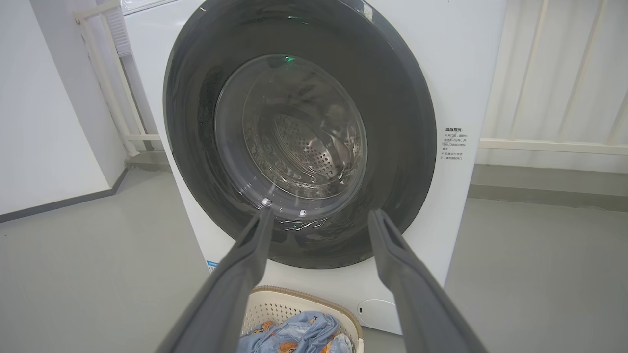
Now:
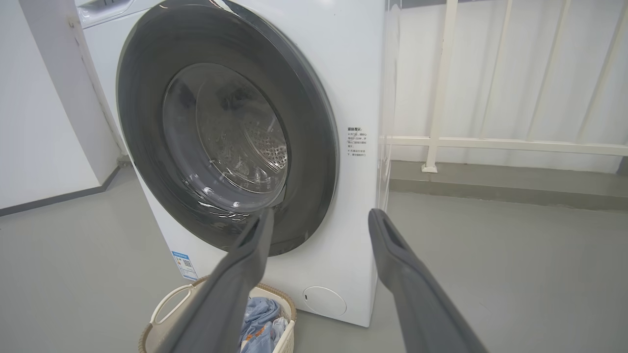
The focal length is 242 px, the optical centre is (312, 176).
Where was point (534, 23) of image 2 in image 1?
[566, 25]
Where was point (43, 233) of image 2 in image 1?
[51, 240]
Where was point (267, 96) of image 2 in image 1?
[354, 93]
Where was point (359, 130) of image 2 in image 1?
[459, 131]
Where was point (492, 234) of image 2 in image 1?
[530, 238]
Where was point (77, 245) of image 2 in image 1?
[90, 253]
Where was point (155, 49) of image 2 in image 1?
[220, 38]
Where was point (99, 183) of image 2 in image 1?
[109, 186]
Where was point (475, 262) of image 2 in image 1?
[520, 268]
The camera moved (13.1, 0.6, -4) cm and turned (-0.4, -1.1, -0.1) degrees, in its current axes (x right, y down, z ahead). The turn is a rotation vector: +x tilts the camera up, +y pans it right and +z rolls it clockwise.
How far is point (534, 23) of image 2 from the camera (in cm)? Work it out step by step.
In image 1: (566, 25)
Lens distortion: too large to triangulate
Estimated depth ≈ 83.0 cm
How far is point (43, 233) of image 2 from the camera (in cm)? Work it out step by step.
In image 1: (51, 240)
Lens distortion: too large to triangulate
Estimated depth ≈ 103.6 cm
